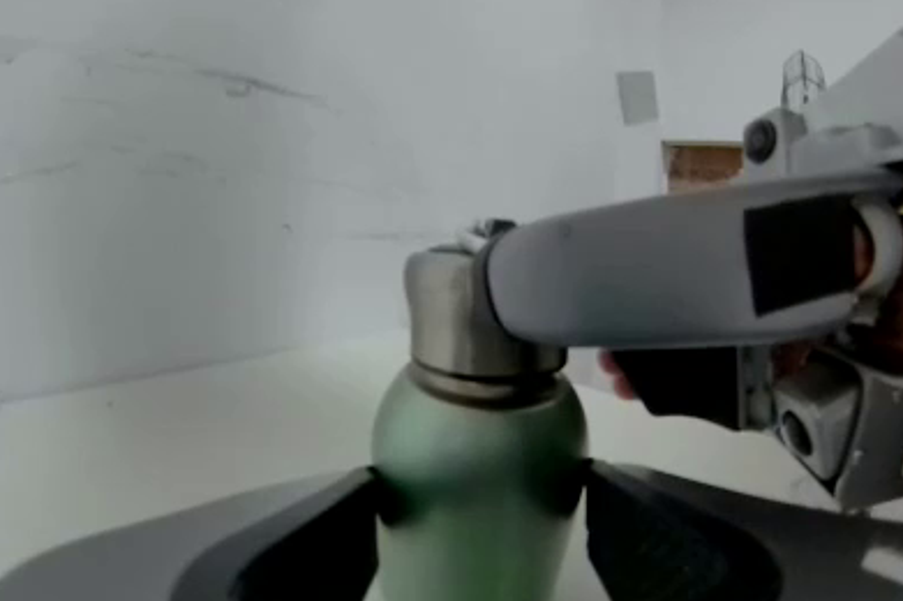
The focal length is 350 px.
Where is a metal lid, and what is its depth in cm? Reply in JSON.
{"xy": [458, 338], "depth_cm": 9.6}
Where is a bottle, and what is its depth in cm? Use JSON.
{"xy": [479, 424], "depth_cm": 9.4}
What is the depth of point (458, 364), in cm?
9.6
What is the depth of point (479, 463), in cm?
9.4
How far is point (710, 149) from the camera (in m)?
1.119
